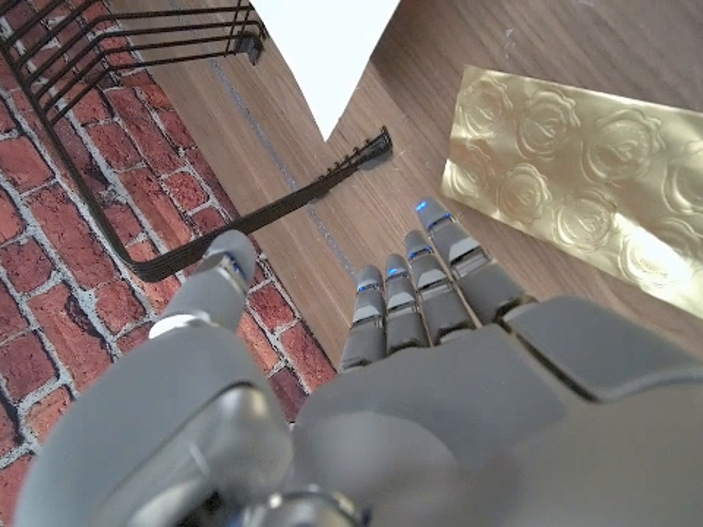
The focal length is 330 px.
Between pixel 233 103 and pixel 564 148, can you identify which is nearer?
pixel 564 148

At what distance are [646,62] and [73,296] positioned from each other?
0.728m

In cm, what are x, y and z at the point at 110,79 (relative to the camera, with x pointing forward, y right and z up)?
(68.3, -48.9, 34.3)

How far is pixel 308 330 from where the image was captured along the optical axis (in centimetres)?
65.5

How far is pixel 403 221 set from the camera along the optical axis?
31.1cm

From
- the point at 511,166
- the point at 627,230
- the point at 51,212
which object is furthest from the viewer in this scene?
the point at 51,212

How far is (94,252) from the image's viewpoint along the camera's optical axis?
0.579 metres

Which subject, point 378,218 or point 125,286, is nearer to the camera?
point 378,218

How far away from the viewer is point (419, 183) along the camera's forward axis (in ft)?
0.895

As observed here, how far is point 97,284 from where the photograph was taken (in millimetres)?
565

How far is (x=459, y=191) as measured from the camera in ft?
0.772

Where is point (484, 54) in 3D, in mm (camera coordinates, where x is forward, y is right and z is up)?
(196, 80, 115)

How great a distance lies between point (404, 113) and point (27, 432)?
639 millimetres

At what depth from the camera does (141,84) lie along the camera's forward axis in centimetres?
71.0

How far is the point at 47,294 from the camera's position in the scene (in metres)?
0.539

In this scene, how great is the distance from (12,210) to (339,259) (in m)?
0.566

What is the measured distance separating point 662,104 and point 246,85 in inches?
17.03

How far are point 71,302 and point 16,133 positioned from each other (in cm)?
29.4

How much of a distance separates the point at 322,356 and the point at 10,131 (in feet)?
2.157

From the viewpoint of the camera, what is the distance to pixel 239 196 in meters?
0.645

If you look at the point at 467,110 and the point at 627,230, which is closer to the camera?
the point at 627,230

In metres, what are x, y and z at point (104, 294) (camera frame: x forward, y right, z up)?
(0.564, -0.419, -0.050)

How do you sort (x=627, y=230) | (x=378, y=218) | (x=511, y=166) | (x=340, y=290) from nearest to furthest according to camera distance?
(x=627, y=230) < (x=511, y=166) < (x=378, y=218) < (x=340, y=290)
